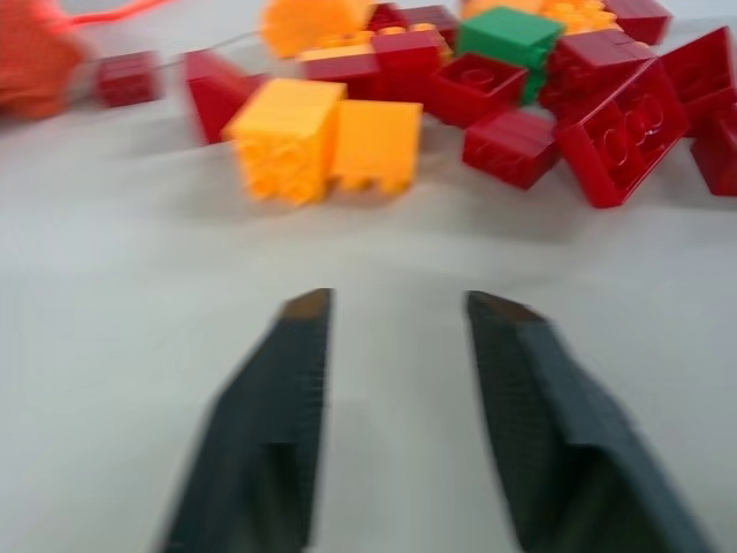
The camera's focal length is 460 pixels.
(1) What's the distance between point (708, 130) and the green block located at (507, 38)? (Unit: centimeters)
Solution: 9.2 cm.
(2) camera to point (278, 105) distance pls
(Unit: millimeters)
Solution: 175 mm.
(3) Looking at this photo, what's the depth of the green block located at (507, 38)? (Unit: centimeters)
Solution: 20.2 cm.
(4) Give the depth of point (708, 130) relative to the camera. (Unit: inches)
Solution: 7.2 in.
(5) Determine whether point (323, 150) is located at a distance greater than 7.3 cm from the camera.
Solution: Yes.
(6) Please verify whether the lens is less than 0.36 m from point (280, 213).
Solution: Yes.
